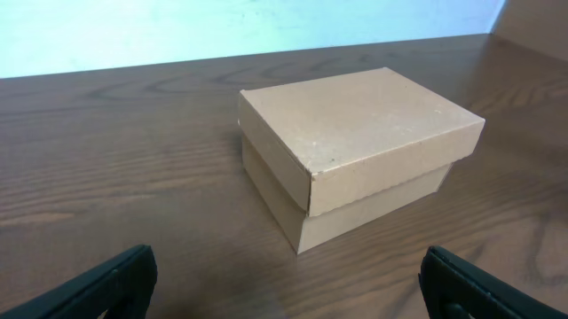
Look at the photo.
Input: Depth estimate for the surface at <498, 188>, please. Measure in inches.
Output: ~13.9 inches
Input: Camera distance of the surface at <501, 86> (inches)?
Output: ~23.3 inches
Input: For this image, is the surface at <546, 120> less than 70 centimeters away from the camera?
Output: yes
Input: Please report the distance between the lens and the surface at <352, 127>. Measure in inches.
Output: ~9.5 inches
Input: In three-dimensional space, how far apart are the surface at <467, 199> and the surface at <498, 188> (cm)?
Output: ~5.5 centimeters
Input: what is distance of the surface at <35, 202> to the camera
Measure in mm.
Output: ~285 millimeters
